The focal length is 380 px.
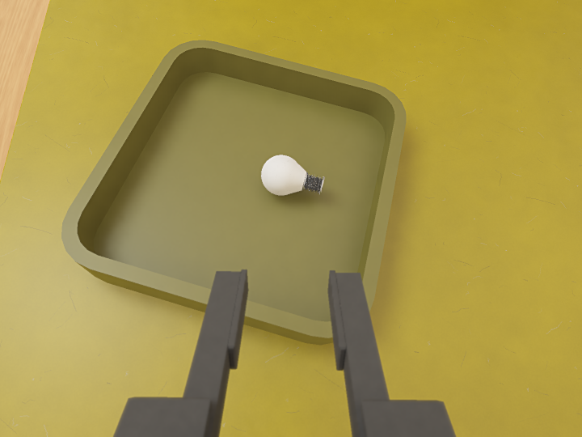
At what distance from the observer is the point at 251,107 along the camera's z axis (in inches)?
10.94

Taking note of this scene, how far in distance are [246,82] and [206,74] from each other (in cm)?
3.2

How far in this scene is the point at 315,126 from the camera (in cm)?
27.4

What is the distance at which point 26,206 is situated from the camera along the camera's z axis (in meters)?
0.233

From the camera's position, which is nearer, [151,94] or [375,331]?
[375,331]

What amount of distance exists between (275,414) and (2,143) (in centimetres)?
112.6

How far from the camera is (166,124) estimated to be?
10.44 inches

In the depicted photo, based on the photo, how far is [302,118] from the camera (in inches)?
10.89

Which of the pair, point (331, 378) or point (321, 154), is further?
point (321, 154)

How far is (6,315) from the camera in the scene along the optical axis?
0.671ft

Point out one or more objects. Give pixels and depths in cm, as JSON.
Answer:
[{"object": "tray", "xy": [217, 199], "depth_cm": 24.2}, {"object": "bulb", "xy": [288, 176], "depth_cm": 22.7}]

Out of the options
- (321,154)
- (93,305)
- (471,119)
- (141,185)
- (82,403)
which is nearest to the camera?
(82,403)

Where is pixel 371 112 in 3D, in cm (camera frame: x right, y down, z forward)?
(6.0, -7.9, 28.0)

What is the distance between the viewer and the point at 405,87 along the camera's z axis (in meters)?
0.302

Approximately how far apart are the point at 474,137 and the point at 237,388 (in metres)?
0.242

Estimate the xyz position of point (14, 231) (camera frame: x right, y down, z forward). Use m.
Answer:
(-0.166, 0.008, 0.226)

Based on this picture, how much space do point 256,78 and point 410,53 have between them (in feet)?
0.452

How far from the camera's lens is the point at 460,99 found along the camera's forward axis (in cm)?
30.1
